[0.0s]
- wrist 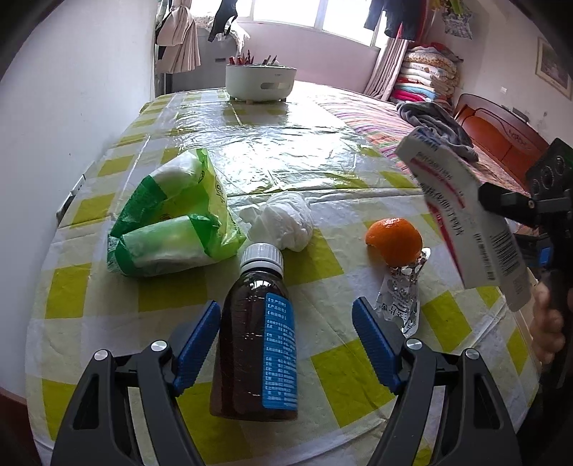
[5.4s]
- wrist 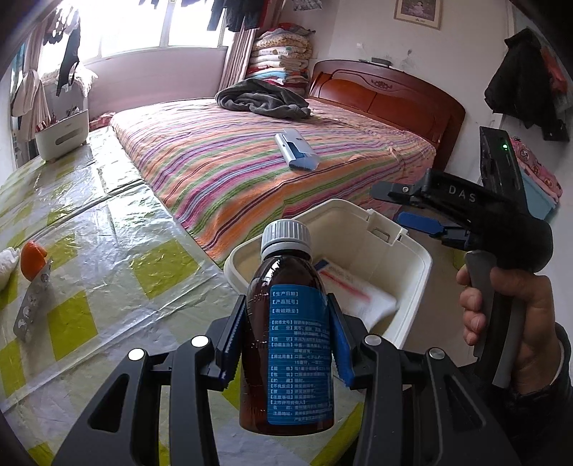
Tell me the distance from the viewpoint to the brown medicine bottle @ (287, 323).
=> 0.086 m.
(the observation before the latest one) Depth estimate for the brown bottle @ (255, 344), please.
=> 0.094 m.
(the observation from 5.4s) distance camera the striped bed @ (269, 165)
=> 0.362 m.
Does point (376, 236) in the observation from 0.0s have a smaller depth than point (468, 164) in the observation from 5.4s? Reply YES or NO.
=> YES.
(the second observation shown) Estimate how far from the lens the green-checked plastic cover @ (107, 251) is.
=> 0.175 m.
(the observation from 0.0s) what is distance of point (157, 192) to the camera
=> 0.172 m.
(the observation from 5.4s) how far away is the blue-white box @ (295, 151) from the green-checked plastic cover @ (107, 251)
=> 0.331 m.
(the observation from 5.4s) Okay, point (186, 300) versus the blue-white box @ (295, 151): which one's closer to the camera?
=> Point (186, 300).
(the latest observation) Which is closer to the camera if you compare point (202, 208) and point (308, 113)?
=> Point (202, 208).
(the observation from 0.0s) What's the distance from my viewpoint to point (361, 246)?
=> 0.207 m.
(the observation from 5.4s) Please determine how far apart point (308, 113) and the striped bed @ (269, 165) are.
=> 0.675 m.
